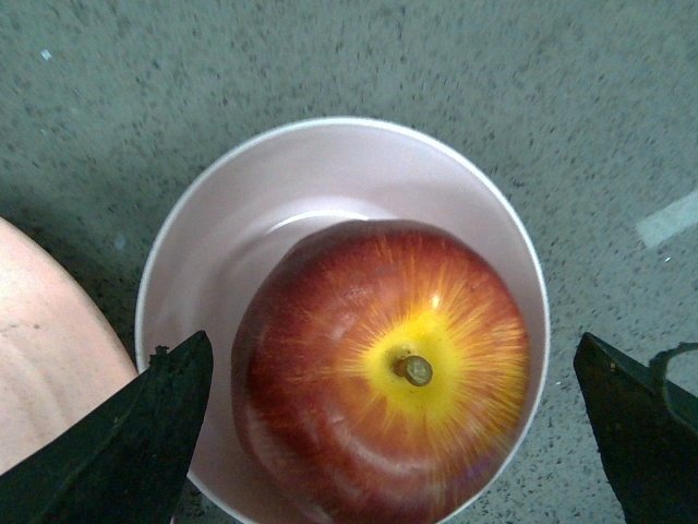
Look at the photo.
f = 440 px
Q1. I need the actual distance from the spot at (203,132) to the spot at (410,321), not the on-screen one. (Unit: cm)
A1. 11.7 cm

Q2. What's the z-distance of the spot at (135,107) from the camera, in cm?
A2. 16.1 cm

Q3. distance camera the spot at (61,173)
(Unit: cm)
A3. 15.1 cm

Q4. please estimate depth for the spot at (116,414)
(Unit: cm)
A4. 7.1 cm

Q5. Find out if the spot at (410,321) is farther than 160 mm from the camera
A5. Nope

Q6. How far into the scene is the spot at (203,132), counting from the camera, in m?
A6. 0.165 m

